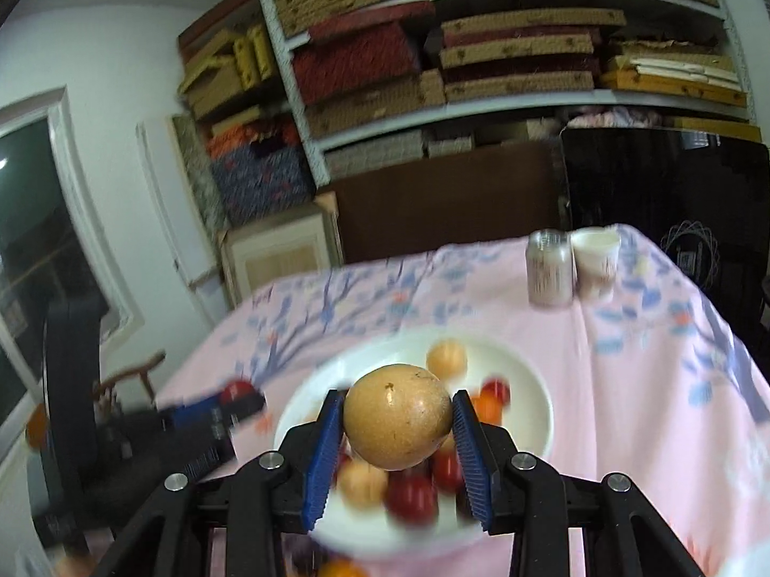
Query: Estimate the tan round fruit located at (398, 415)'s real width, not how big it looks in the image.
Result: ~3.8 cm
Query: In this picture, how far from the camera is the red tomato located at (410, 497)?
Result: ~20.2 cm
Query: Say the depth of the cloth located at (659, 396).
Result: ~23.0 cm
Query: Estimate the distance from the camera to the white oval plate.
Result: ~21.1 cm
